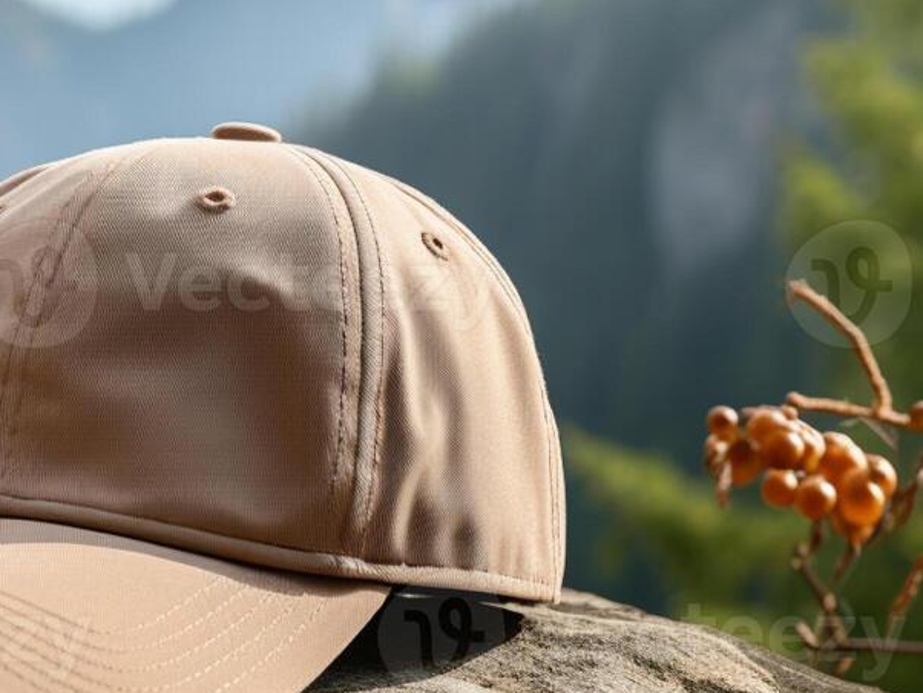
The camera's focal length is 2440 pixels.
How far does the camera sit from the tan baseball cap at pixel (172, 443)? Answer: Approx. 59.5 centimeters.
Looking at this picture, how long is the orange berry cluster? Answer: Approx. 6.0 centimeters.
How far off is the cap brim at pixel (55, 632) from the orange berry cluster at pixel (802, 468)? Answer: Approx. 29.3 centimeters.
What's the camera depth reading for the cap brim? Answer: Approx. 53.6 centimeters.
